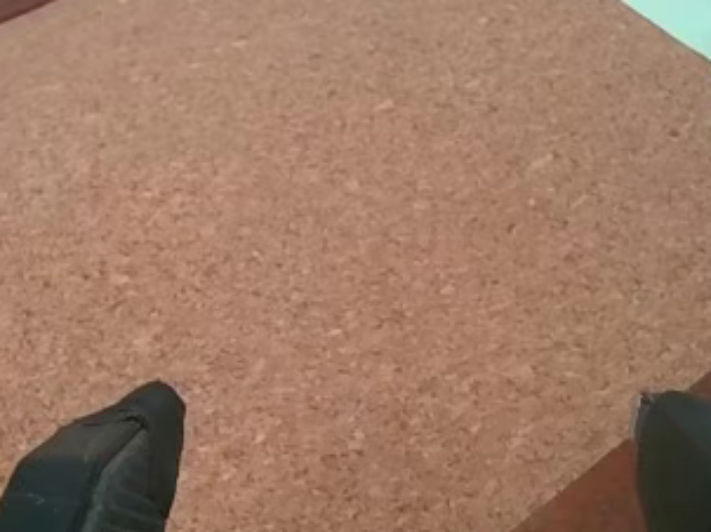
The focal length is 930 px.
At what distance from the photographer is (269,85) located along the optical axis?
0.265 metres

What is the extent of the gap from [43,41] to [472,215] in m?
0.166

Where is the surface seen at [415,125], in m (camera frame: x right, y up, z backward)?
(0.015, 0.036, -0.242)

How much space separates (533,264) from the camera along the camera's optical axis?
0.199 meters

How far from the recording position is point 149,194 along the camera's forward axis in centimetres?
23.3

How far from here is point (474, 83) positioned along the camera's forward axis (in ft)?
0.836

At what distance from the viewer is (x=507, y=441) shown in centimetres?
16.6

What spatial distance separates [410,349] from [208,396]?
41 millimetres

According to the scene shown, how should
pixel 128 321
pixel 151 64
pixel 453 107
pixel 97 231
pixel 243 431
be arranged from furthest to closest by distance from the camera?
pixel 151 64 → pixel 453 107 → pixel 97 231 → pixel 128 321 → pixel 243 431

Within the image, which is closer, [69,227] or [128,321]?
[128,321]

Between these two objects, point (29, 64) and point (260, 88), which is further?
point (29, 64)

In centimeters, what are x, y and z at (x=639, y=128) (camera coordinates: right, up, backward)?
(7.0, 3.4, -23.3)

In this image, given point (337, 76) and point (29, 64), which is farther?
point (29, 64)

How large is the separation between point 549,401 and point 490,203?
60mm

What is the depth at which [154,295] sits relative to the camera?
204 mm

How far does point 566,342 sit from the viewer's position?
182mm

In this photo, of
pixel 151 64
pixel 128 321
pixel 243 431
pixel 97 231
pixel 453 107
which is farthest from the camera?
pixel 151 64

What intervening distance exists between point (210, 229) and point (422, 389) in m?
0.072

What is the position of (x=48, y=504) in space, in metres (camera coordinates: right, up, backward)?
(-0.024, -0.019, -0.071)

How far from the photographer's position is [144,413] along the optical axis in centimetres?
9.6

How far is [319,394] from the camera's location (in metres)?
0.178

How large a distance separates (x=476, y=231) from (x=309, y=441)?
0.218ft
